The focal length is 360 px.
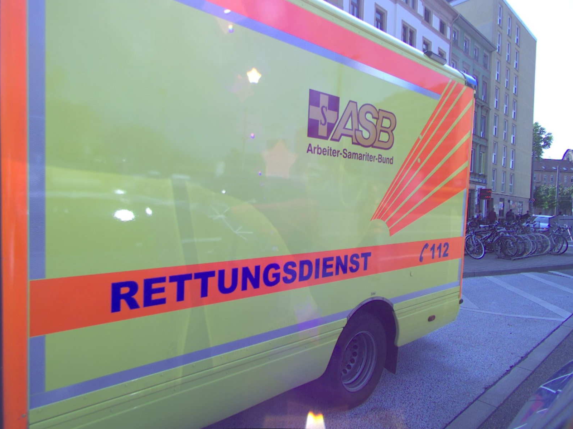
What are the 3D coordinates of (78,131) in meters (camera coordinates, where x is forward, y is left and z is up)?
(1.28, 0.78, 0.30)

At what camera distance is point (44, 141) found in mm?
1184

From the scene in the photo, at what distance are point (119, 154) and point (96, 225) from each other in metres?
0.27

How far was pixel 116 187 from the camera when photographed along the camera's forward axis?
52.0 inches

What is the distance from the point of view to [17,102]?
116cm

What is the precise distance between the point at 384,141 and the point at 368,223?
57 centimetres

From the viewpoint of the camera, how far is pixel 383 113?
2.41 metres

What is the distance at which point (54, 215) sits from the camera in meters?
1.26

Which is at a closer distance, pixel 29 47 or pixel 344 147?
pixel 29 47

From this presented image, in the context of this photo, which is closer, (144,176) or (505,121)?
(144,176)

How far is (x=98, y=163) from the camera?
4.58ft

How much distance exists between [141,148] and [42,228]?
1.44 ft

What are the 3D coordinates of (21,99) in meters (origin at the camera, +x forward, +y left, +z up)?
(1.17, 0.91, 0.38)

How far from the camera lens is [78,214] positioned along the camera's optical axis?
129 cm

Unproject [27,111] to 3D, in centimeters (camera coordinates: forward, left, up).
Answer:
(120, 92, 35)

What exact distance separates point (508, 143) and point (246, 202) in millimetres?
45614

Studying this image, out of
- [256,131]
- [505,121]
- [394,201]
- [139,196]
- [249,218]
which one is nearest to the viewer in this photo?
[139,196]

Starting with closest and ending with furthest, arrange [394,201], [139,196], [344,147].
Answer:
1. [139,196]
2. [344,147]
3. [394,201]

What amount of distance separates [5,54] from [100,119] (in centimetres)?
38

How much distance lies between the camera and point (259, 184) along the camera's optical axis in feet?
5.36

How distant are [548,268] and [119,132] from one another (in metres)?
11.1

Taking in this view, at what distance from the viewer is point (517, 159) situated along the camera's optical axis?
4210 cm

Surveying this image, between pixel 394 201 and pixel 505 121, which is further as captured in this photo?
pixel 505 121
